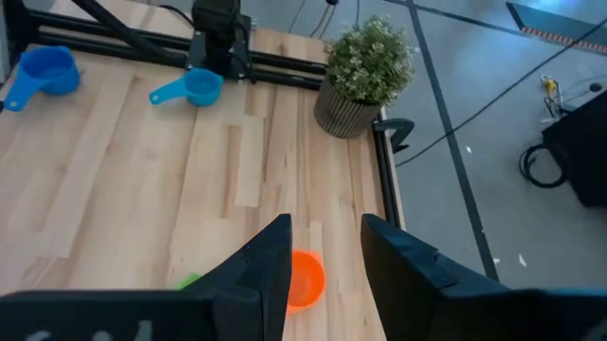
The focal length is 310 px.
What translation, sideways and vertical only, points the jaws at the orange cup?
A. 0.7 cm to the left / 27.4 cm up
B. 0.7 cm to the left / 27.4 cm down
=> B
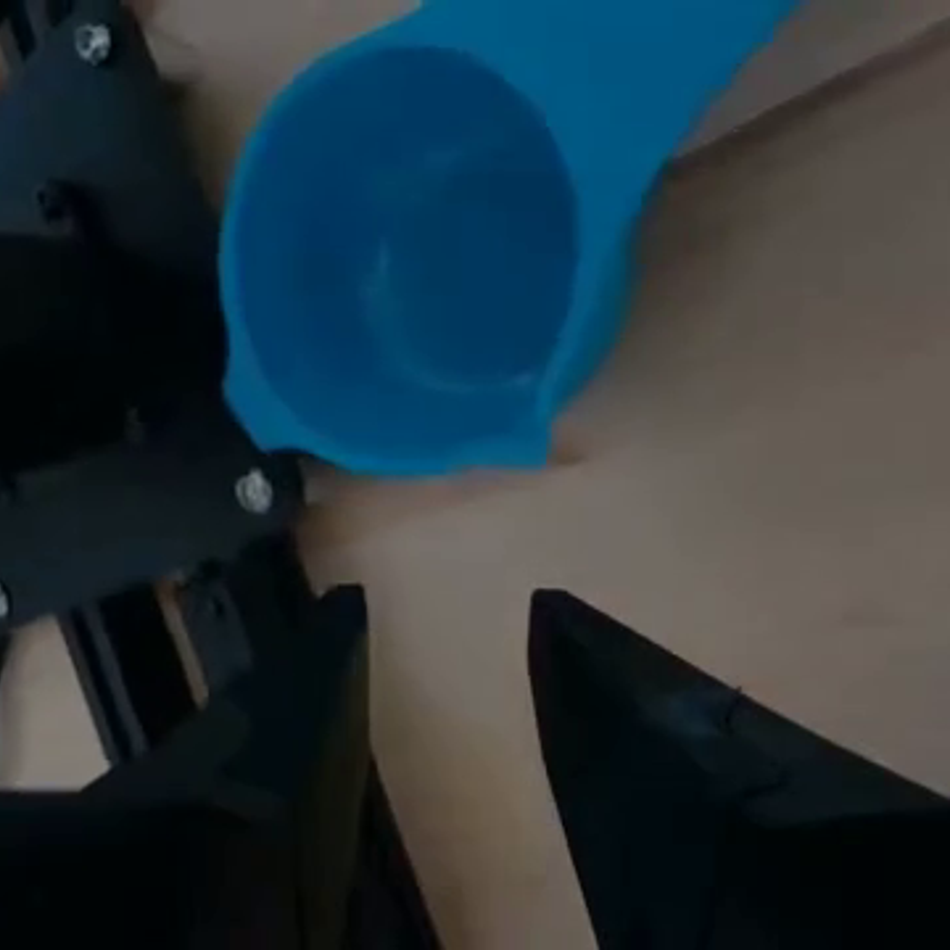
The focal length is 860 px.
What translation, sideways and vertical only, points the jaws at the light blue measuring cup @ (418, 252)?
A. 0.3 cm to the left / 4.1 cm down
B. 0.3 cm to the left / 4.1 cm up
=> B
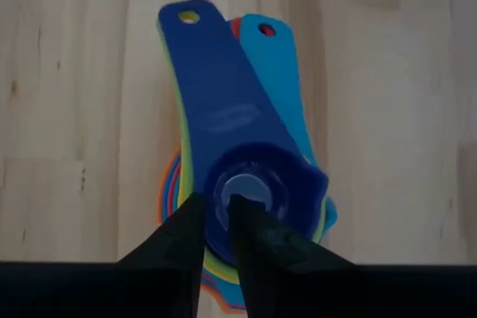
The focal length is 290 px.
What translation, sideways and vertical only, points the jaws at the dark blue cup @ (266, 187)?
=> 2.0 cm to the right / 0.2 cm up.
